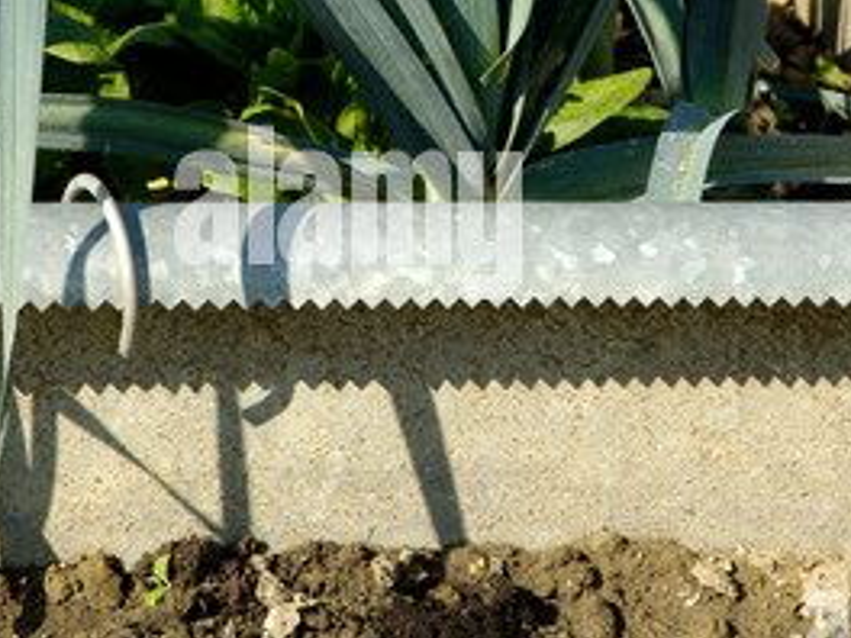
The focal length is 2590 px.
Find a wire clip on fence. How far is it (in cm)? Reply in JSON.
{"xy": [120, 249], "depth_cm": 156.1}
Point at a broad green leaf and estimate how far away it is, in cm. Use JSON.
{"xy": [53, 133], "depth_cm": 164.8}
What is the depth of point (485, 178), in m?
1.699
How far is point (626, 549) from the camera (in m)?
1.726
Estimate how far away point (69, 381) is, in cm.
165.4
